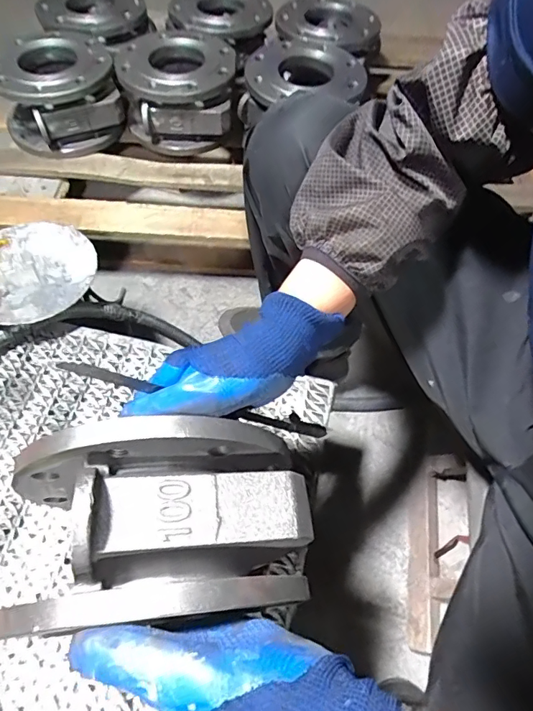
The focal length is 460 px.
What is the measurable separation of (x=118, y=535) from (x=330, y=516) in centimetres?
47.2

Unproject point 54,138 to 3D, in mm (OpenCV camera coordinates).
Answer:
(-375, -386, 812)

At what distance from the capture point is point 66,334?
57.8 centimetres

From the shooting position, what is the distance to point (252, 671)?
0.714 feet

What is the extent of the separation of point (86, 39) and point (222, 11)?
279 millimetres

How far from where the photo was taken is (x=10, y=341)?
0.560 metres

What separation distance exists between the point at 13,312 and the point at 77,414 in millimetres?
143

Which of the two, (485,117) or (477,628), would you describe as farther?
(477,628)

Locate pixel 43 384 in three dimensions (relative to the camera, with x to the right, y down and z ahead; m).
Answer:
(-0.267, 0.035, 0.549)

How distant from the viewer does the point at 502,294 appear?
1.291 ft

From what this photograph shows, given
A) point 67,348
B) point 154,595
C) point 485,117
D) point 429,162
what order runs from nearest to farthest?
point 154,595, point 485,117, point 429,162, point 67,348

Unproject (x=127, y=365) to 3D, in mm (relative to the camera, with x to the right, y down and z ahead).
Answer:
(-172, 13, 566)

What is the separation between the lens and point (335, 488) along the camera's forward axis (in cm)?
70.1

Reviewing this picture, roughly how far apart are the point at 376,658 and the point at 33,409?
1.718 ft

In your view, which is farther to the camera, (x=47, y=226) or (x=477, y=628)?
(x=47, y=226)

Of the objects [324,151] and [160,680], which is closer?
[160,680]

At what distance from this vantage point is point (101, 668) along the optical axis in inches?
8.88

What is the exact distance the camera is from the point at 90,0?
881 mm

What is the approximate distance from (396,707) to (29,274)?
57.2cm

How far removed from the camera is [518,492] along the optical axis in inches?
13.87

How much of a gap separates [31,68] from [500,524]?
0.931 m

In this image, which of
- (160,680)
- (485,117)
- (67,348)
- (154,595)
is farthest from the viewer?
(67,348)

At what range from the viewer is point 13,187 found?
0.827 m
